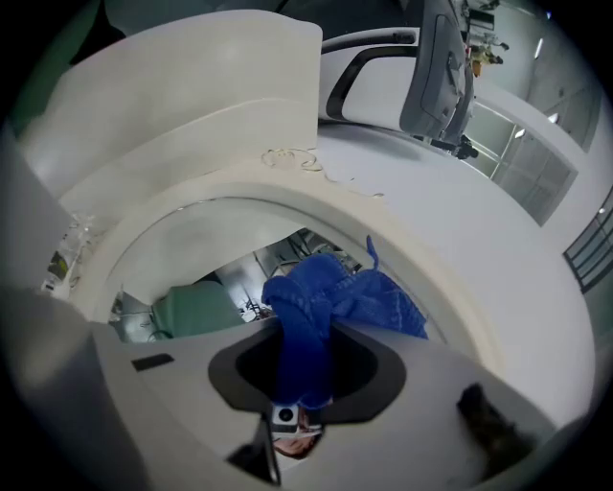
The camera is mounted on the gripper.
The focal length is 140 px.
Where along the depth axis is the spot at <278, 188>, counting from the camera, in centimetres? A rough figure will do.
20 centimetres
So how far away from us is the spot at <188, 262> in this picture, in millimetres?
499 millimetres
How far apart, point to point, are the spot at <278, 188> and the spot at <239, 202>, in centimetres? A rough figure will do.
9 centimetres
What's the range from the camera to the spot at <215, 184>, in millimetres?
218 millimetres
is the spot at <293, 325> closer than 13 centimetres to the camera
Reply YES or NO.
YES
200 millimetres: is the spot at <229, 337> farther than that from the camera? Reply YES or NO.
NO
